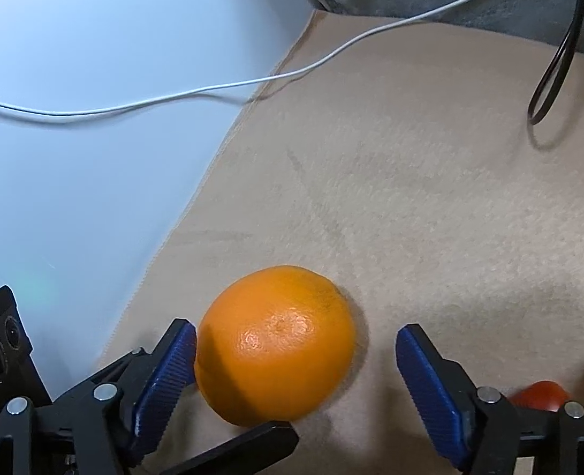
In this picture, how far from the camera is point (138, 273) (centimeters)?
Around 26.5cm.
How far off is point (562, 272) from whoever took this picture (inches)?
Around 3.9in.
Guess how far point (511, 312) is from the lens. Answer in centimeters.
Around 10.8cm.
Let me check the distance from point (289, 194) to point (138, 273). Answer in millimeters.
Around 158mm.
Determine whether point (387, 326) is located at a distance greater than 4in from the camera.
Yes.
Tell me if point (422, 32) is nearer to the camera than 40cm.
Yes.
